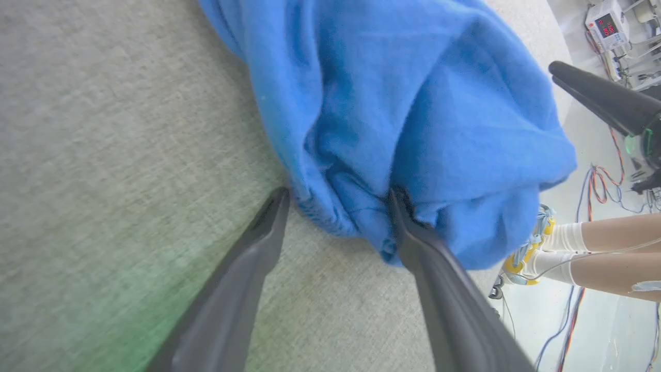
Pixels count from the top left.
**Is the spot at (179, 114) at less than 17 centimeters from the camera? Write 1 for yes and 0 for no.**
1

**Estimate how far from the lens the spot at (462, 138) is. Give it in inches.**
It's roughly 3 inches from the lens.

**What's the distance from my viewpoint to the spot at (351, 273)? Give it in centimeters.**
Close to 11 centimeters.

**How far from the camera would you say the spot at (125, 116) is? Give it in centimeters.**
It's 8 centimeters away.

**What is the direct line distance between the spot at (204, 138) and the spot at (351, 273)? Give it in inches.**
Looks like 3 inches.

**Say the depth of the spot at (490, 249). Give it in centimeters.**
Approximately 10 centimeters.

